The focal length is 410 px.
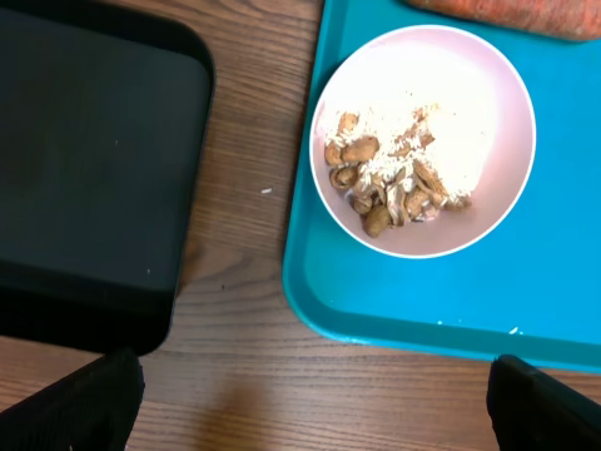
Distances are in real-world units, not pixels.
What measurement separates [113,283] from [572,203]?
1.017 feet

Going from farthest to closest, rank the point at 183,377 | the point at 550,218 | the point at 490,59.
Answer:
the point at 183,377
the point at 550,218
the point at 490,59

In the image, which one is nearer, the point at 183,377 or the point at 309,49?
the point at 309,49

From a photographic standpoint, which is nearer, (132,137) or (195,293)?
(132,137)

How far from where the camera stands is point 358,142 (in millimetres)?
230

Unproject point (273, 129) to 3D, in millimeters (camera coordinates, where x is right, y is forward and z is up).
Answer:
(-16, 253, 59)

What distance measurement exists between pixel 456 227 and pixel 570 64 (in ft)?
0.42

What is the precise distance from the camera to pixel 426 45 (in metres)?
0.21

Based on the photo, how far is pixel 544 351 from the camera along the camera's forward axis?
0.918 ft

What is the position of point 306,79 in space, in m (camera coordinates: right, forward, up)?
(0.004, 0.247, 0.088)

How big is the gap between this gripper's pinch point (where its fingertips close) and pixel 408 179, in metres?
0.16

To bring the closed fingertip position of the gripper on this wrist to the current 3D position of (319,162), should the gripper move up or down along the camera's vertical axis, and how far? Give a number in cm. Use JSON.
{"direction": "up", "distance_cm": 6.8}

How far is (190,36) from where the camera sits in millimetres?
226

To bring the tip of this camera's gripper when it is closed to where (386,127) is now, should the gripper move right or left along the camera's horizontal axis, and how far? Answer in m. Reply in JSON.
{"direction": "right", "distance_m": 0.046}

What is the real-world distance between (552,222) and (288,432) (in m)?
0.24

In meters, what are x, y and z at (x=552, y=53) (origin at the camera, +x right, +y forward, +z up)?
(0.157, 0.244, 0.107)

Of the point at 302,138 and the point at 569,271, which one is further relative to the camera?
the point at 569,271

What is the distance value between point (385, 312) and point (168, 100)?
19.4 cm

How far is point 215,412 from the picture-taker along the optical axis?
0.29 m

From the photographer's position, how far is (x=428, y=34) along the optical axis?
200 millimetres

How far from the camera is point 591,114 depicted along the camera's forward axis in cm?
25.3

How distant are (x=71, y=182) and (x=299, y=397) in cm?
21.0

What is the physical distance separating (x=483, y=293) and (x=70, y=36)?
0.30 metres

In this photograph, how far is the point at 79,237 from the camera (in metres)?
0.26

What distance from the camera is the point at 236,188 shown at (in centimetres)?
26.0

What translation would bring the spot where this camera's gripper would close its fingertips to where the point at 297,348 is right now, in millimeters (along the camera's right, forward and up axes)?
(-5, 190, -52)

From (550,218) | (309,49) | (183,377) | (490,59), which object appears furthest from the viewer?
(183,377)
